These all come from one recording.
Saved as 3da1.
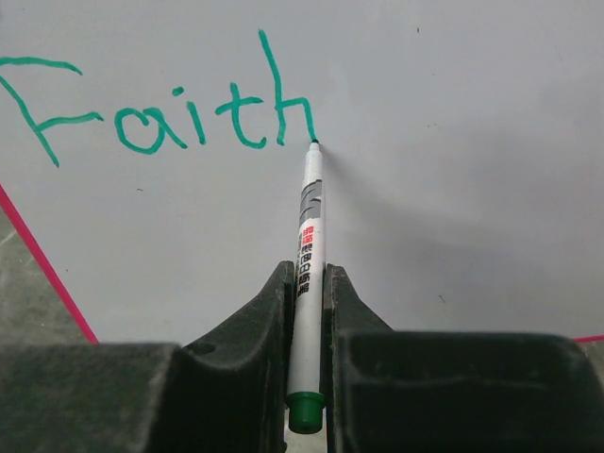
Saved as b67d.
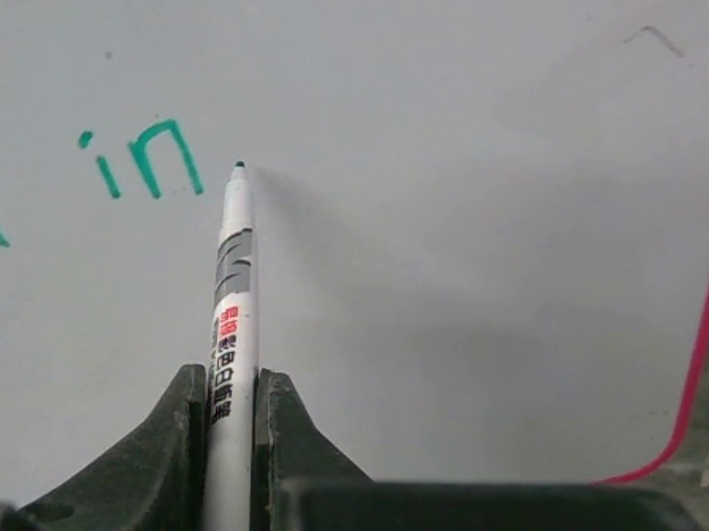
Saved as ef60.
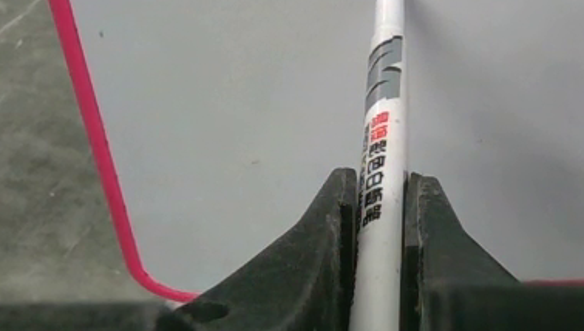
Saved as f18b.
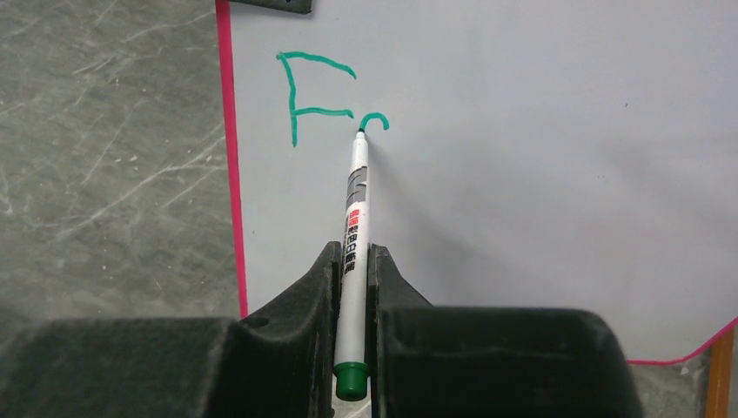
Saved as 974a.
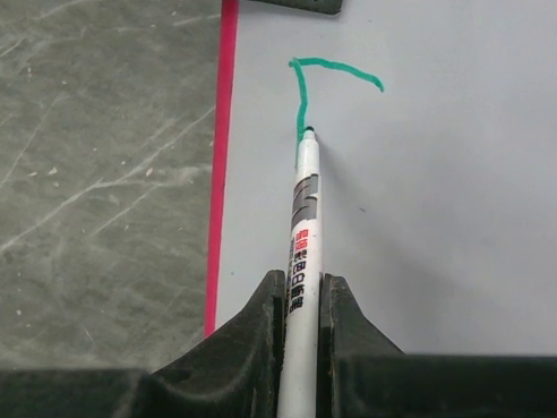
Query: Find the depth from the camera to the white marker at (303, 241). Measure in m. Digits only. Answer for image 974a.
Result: 0.146
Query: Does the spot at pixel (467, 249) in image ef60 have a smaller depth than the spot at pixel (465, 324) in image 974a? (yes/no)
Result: yes
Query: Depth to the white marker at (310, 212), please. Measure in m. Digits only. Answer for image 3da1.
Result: 0.153
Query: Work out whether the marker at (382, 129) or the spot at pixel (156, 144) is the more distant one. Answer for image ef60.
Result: spot at pixel (156, 144)
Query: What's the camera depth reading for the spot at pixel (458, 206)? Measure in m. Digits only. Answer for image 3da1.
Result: 0.226
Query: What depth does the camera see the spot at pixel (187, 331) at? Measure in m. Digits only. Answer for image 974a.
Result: 0.360
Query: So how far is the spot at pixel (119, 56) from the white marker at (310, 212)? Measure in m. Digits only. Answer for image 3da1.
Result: 0.105
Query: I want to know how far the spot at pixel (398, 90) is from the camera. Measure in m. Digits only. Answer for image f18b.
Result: 0.188
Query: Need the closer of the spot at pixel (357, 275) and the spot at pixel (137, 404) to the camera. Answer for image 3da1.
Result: spot at pixel (137, 404)
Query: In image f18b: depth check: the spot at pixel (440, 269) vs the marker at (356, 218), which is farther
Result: spot at pixel (440, 269)
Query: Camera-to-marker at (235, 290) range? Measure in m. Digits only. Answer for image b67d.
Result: 0.151
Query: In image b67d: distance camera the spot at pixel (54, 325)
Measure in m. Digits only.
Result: 0.222
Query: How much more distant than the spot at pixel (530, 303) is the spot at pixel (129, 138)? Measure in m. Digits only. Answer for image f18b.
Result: 0.060
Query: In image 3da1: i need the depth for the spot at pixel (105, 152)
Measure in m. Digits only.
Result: 0.200
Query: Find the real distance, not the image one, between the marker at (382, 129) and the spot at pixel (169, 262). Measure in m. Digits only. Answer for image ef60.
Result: 0.160
